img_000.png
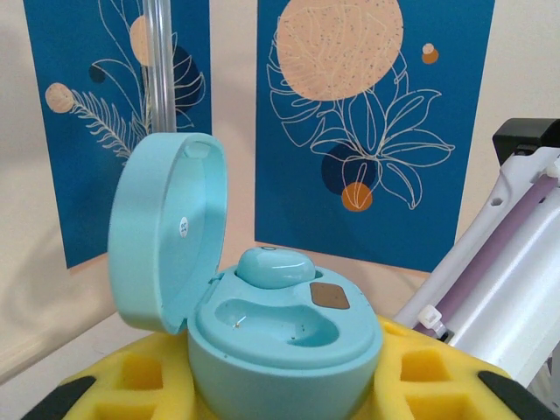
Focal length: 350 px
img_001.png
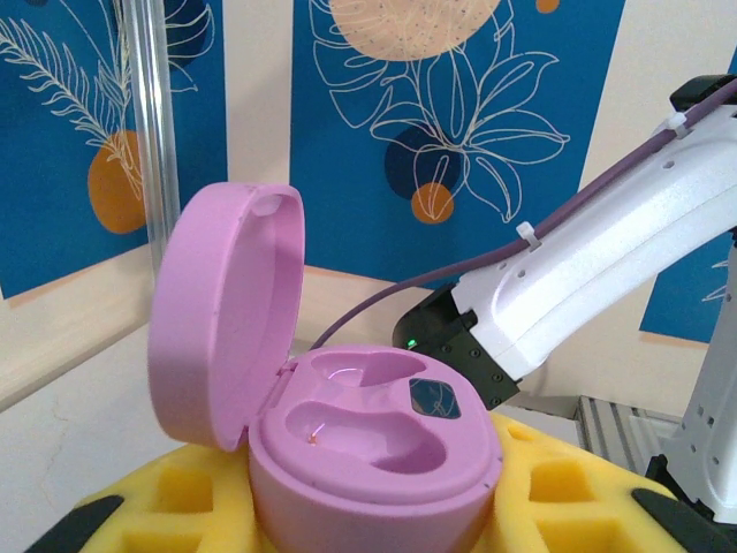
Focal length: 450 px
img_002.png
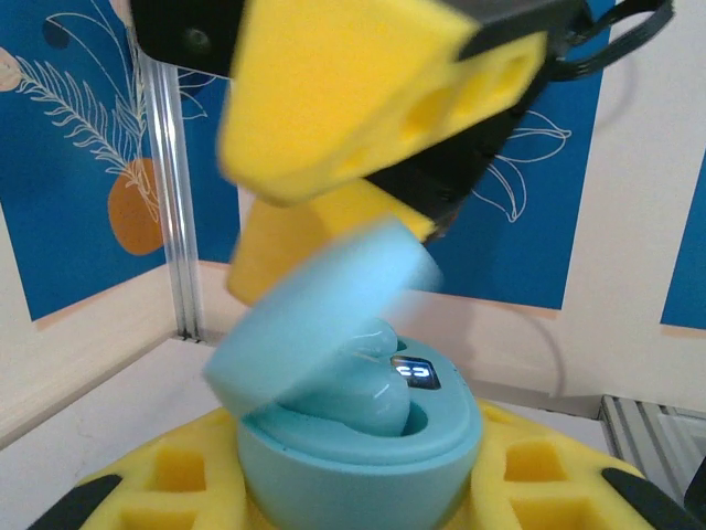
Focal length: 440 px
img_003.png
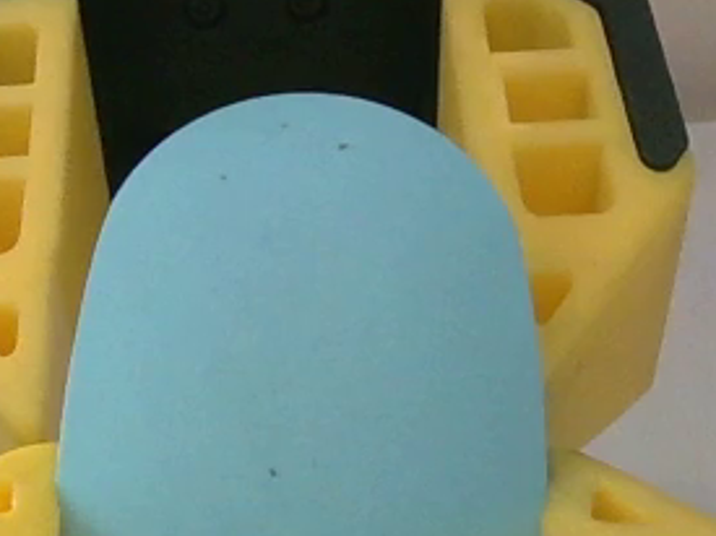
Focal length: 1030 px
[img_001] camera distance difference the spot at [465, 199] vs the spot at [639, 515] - 22.8 inches
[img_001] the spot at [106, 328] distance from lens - 28.8 inches
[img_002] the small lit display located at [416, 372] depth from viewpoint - 3.1 inches
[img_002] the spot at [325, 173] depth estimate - 2.6 inches
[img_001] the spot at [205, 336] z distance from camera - 2.5 inches
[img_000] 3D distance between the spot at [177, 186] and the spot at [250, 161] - 27.5 inches
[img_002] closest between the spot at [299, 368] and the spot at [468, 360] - the spot at [299, 368]
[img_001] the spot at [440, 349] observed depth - 10.2 inches
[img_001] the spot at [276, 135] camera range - 27.2 inches
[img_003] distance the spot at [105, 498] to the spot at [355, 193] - 1.3 inches
